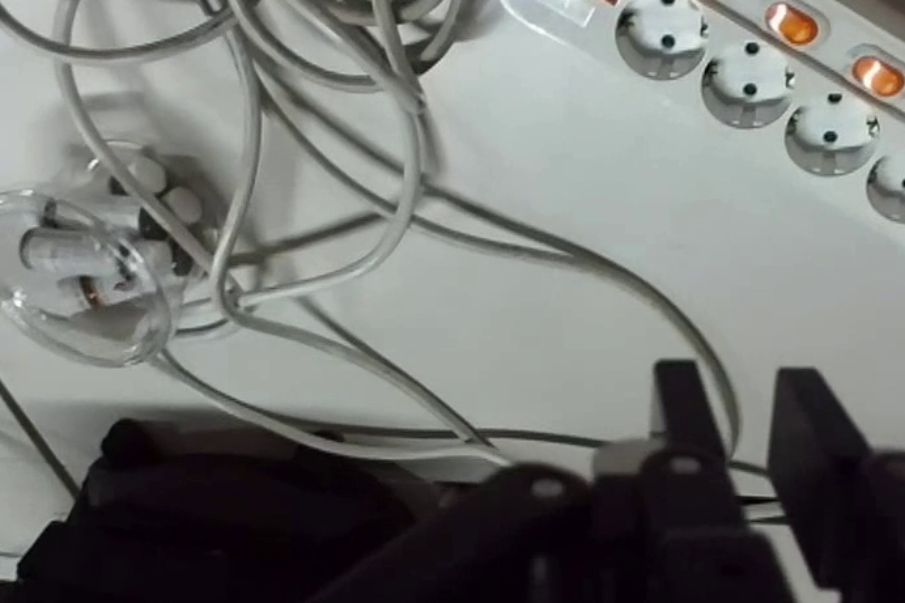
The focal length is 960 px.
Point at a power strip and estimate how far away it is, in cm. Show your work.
Position in the image: (850, 103)
Endpoints: (790, 180), (894, 9)
Apparent size = √((894 − 790)² + (180 − 9)²) = 200 px
Actual size ≈ 8.1 cm
Depth = focal length × actual size / apparent size = 960 × 8.1 / 200 = 38.9 cm
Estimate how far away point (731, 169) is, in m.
0.47
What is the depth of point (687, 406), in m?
0.15
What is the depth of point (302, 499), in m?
0.65
